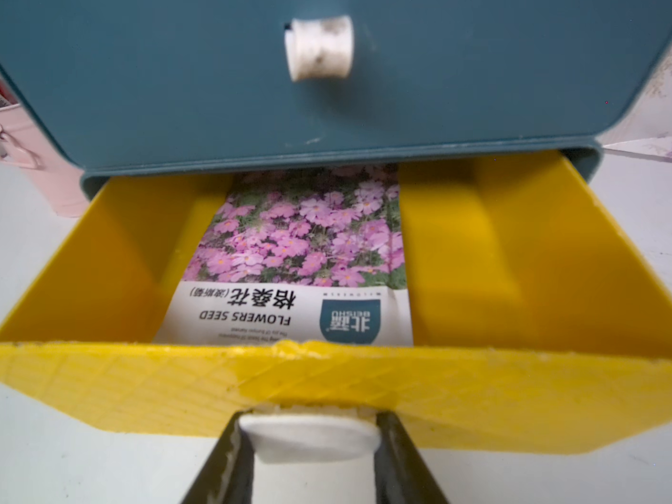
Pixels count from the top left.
proximity winner the spot at (x=413, y=501) vs the spot at (x=428, y=248) = the spot at (x=413, y=501)
farther object (the spot at (x=309, y=282) | the spot at (x=243, y=38)) = the spot at (x=309, y=282)
the spot at (x=298, y=143) camera range = 10.5cm
